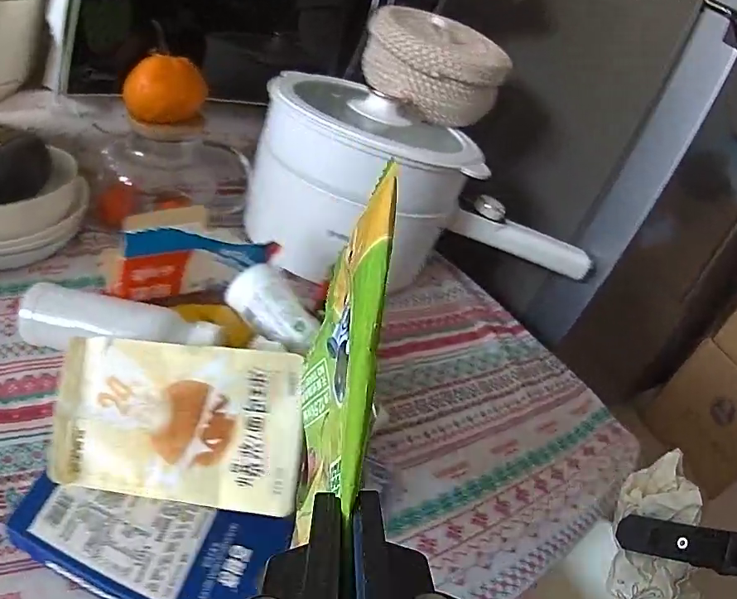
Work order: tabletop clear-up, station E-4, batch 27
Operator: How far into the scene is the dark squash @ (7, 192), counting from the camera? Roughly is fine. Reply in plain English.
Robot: The depth is 37 centimetres.
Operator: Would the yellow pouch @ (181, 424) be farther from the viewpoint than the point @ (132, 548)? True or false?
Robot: True.
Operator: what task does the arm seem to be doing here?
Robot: picking up or moving a packet
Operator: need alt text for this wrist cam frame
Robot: A gripper holds a green packet over a cluttered table with a patterned cloth.
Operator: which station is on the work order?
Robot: station E-4
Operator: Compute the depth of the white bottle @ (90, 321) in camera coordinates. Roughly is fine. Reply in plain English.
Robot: The white bottle @ (90, 321) sits about 31 centimetres away.
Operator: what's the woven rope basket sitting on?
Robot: It's sitting on top of the white electric pot's lid.
